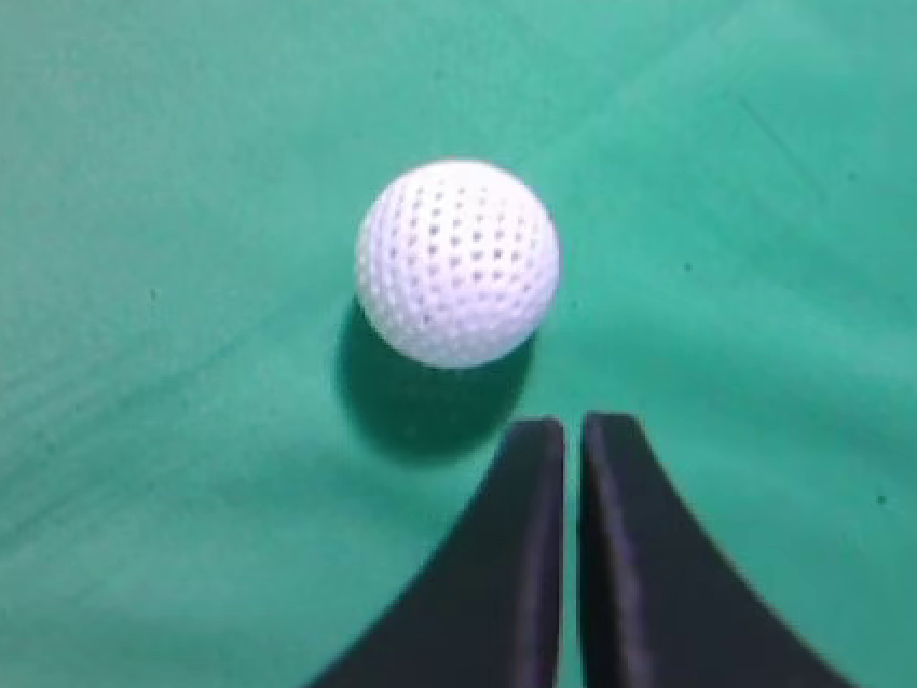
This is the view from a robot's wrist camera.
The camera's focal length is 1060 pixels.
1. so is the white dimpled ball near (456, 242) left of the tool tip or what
Yes.
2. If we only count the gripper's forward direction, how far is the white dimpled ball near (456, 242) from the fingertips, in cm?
7.7
